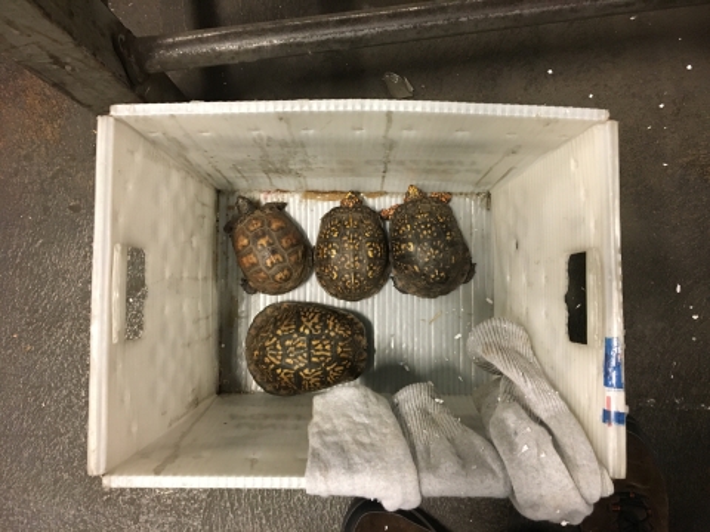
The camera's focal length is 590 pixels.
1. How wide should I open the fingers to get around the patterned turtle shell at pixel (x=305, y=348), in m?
~0.101m
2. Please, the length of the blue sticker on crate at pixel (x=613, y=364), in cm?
~4.0cm
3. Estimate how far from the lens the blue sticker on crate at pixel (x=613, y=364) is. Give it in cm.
~47.3cm
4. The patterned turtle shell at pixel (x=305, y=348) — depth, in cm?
~66.1cm
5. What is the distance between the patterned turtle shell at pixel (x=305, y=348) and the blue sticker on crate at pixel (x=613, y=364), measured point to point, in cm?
~32.3cm
